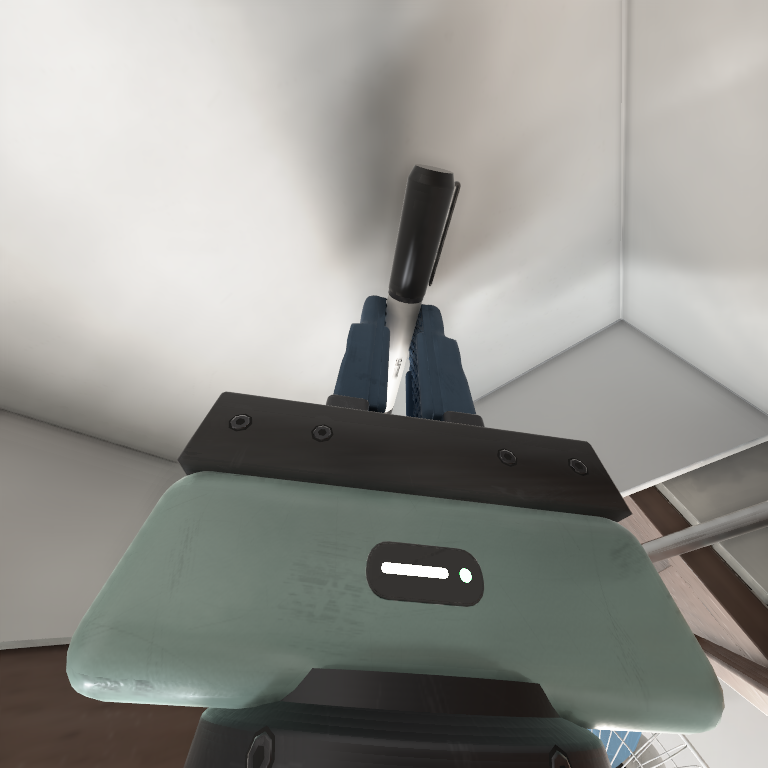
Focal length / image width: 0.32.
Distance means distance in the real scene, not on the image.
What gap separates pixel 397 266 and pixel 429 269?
0.046 feet

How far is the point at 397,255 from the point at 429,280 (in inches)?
0.82

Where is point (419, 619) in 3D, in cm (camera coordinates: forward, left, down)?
(4.1, -0.5, 3.4)

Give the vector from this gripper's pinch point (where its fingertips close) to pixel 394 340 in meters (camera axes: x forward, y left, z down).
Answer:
(-0.006, 0.002, 0.010)

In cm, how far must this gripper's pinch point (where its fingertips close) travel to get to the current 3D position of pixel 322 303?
5.4

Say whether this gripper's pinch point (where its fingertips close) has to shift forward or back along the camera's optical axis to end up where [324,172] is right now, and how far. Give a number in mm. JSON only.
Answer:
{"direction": "back", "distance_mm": 21}

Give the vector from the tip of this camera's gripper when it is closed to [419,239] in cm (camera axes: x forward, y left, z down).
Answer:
(-4.0, -0.6, -2.5)

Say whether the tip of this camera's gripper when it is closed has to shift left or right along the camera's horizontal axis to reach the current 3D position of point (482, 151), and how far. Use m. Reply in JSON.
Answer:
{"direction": "right", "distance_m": 0.040}

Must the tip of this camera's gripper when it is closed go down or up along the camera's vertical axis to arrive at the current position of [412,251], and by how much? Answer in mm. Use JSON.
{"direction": "up", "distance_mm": 22}

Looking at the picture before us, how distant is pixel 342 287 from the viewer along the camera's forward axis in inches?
6.63

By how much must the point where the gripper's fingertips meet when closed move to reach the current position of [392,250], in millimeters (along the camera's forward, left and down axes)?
(9, 3, -44)

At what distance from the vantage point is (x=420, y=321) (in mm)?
133

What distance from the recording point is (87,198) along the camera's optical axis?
0.389 feet

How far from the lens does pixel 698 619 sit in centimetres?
24.6

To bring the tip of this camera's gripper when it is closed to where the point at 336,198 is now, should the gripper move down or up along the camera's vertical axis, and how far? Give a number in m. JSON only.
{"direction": "up", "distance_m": 0.059}

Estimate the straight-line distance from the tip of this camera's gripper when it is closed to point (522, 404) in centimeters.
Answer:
15.9

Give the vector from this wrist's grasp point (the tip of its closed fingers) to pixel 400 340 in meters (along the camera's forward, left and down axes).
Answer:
(-0.006, -0.001, 0.010)

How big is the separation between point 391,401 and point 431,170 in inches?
4.64

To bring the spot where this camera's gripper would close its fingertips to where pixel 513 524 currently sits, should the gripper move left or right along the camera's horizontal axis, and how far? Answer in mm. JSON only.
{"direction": "right", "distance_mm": 17}

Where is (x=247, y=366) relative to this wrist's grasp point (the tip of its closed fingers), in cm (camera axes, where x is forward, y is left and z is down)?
(4.3, 10.2, 2.0)
